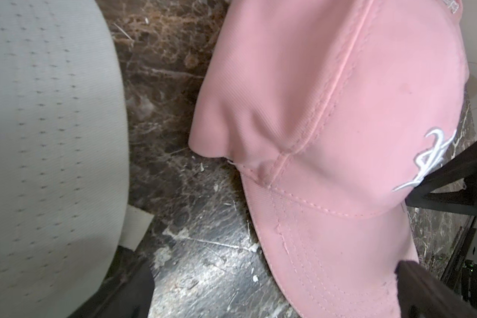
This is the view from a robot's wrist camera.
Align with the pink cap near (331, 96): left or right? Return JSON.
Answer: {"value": "right"}
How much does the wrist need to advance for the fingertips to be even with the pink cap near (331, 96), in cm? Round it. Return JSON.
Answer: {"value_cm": 4}
